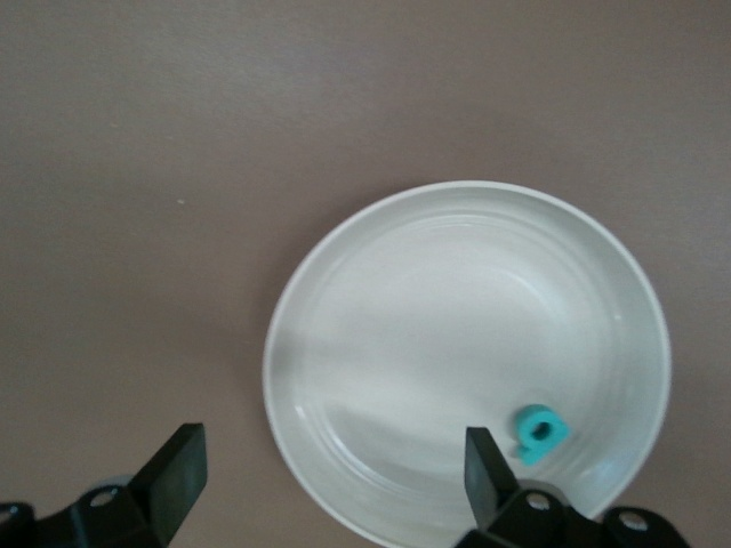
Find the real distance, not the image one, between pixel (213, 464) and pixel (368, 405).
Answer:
4 inches
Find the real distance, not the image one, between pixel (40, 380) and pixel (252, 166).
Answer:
7 inches
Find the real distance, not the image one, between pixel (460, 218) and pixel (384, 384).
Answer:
4 inches
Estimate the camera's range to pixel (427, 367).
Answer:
9 inches
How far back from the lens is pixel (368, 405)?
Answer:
10 inches
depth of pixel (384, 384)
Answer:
10 inches
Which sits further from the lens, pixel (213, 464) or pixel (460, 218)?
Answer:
Pixel (213, 464)
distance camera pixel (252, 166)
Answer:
9 inches
